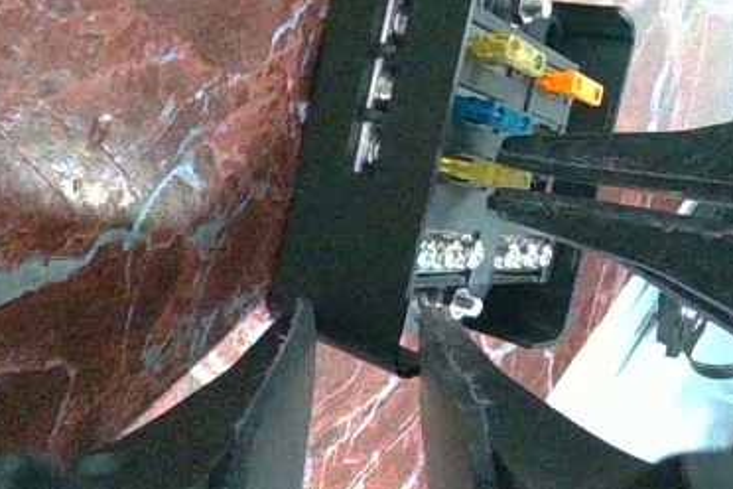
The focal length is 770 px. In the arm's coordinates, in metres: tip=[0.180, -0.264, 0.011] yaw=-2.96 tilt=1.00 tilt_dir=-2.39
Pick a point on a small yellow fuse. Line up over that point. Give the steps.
Small yellow fuse: at (560, 81)
Going straight down, the gripper lands at: (336, 313)
Error right in the picture ≈ 0.061 m
Error up in the picture ≈ 0.035 m
Picture right, in the arm's axes = (cos(yaw), sin(yaw)) = (cos(-2.96), sin(-2.96)) = (-0.984, -0.181)
Picture up, in the arm's axes = (-sin(yaw), cos(yaw)) = (0.181, -0.984)
Move = error right × picture right + error up × picture up = 0.061 × (-0.984, -0.181) + 0.035 × (0.181, -0.984) = (-0.054, -0.045) m
Goal = tip + move = (0.180, -0.264) + (-0.054, -0.045) = (0.126, -0.309) m
Distance to move = √((-0.054)² + (-0.045)²) = 0.070 m
Lined up before moving (within 0.02 m)? 0.070 ≥ 0.02, so no
